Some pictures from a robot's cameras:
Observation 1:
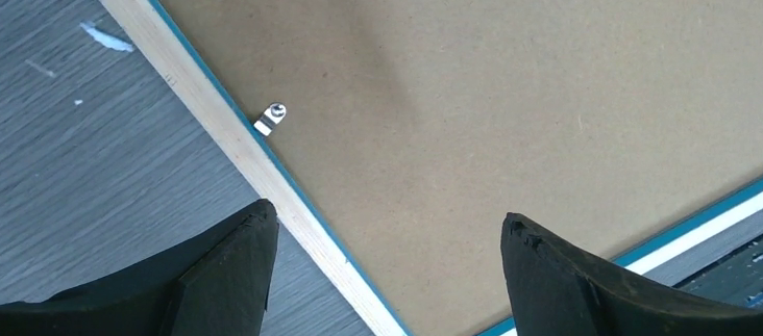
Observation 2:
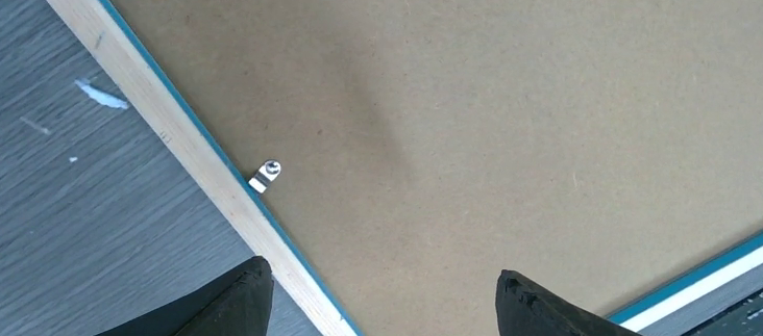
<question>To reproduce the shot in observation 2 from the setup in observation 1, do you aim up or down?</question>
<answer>up</answer>
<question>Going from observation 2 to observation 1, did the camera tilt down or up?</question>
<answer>down</answer>
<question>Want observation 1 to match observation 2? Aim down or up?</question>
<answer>up</answer>
